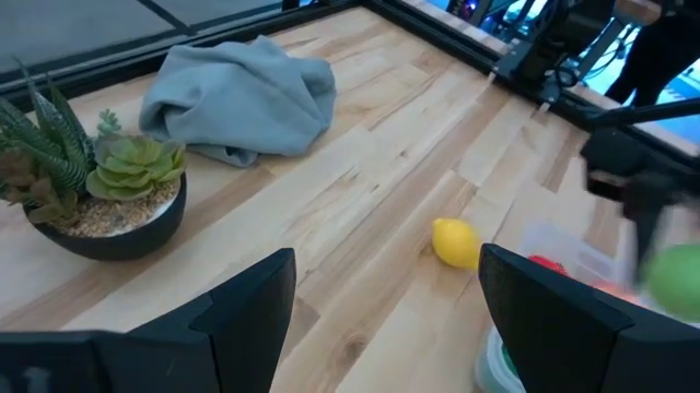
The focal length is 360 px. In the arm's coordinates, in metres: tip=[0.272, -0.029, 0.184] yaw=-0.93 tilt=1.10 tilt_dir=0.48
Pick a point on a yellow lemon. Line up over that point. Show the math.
Yellow lemon: pixel (456, 242)
Where the gripper would land: below the image
Offset right in the image ≈ 0.140 m
Offset up in the image ≈ 0.135 m
Image right, in the arm's axes = (cos(yaw), sin(yaw)) = (cos(-0.93), sin(-0.93)) = (0.598, -0.802)
Image up, in the arm's axes = (-sin(yaw), cos(yaw)) = (0.802, 0.598)
Move = offset right · image right + offset up · image up = 0.140 · (0.598, -0.802) + 0.135 · (0.802, 0.598) = (0.192, -0.032) m
New position = tip + move = (0.272, -0.029) + (0.192, -0.032) = (0.464, -0.061) m
Distance to move = √(0.192² + (-0.032)²) = 0.195 m
Lined up already (within 0.02 m)? 0.195 ≥ 0.02, so no
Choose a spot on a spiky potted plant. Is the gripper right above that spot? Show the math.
Spiky potted plant: pixel (93, 187)
Where the gripper would land: below the image
Offset right in the image ≈ -0.156 m
Offset up in the image ≈ 0.108 m
Image right, in the arm's axes = (cos(yaw), sin(yaw)) = (cos(-0.93), sin(-0.93)) = (0.598, -0.802)
Image up, in the arm's axes = (-sin(yaw), cos(yaw)) = (0.802, 0.598)
Move = offset right · image right + offset up · image up = -0.156 · (0.598, -0.802) + 0.108 · (0.802, 0.598) = (-0.007, 0.190) m
New position = tip + move = (0.272, -0.029) + (-0.007, 0.190) = (0.265, 0.161) m
Distance to move = √((-0.007)² + 0.190²) = 0.190 m
Lined up (within 0.02 m)? 0.190 ≥ 0.02, so no
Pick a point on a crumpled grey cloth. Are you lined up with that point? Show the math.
Crumpled grey cloth: pixel (242, 98)
Where the gripper would land: below the image
Offset right in the image ≈ -0.088 m
Offset up in the image ≈ 0.264 m
Image right, in the arm's axes = (cos(yaw), sin(yaw)) = (cos(-0.93), sin(-0.93)) = (0.598, -0.802)
Image up, in the arm's axes = (-sin(yaw), cos(yaw)) = (0.802, 0.598)
Move = offset right · image right + offset up · image up = -0.088 · (0.598, -0.802) + 0.264 · (0.802, 0.598) = (0.159, 0.228) m
New position = tip + move = (0.272, -0.029) + (0.159, 0.228) = (0.431, 0.199) m
Distance to move = √(0.159² + 0.228²) = 0.278 m
Lined up (within 0.02 m)? 0.278 ≥ 0.02, so no
